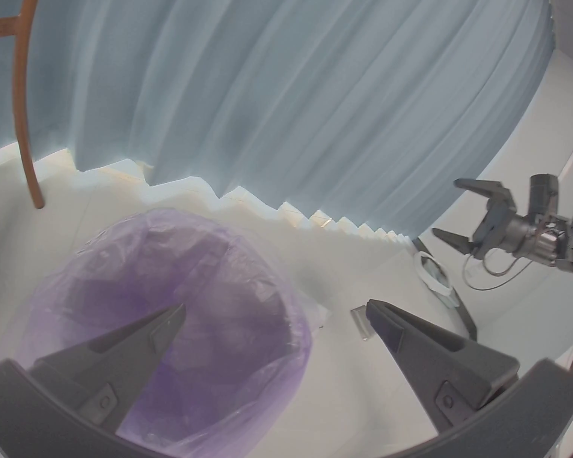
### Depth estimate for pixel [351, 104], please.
19.0 inches

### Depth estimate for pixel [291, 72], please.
14.5 inches

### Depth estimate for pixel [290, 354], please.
7.0 inches

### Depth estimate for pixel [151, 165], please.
16.5 inches

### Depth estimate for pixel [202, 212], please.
22.5 inches

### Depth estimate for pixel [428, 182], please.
39.5 inches

